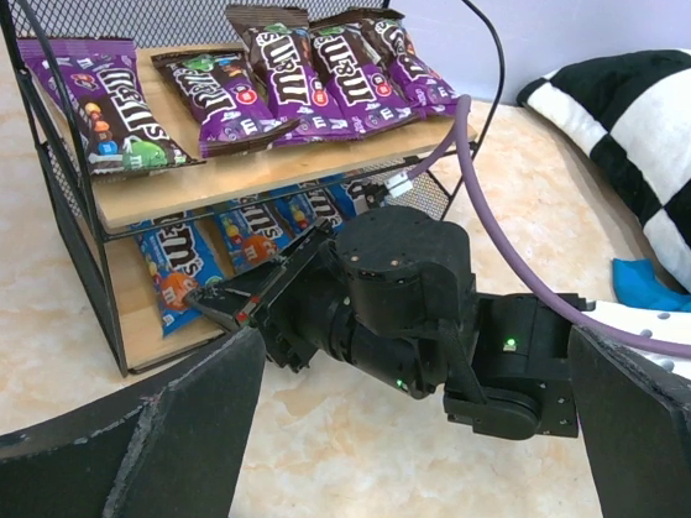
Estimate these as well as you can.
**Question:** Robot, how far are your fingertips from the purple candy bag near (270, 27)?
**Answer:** Approximately 12.9 inches.

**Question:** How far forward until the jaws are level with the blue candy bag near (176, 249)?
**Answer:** Approximately 8.2 inches.

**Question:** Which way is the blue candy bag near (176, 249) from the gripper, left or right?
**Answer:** Left.

